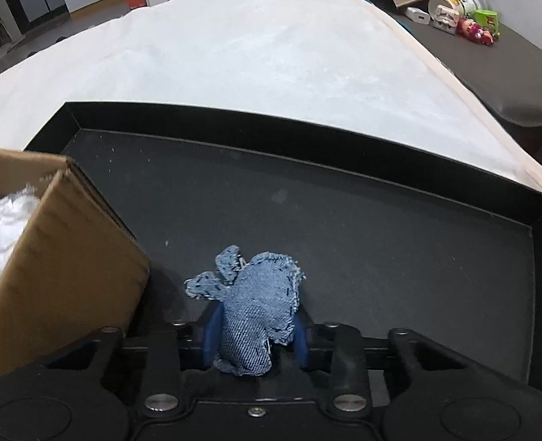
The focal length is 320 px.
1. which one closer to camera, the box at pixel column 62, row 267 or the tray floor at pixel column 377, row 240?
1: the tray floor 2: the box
2
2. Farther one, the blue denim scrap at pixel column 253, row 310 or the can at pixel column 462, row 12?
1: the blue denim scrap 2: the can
2
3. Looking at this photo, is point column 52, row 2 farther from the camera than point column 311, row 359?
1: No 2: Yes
2
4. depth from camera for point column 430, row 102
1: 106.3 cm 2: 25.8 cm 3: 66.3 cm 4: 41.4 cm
2
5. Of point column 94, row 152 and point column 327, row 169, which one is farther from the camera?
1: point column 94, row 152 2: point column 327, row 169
1
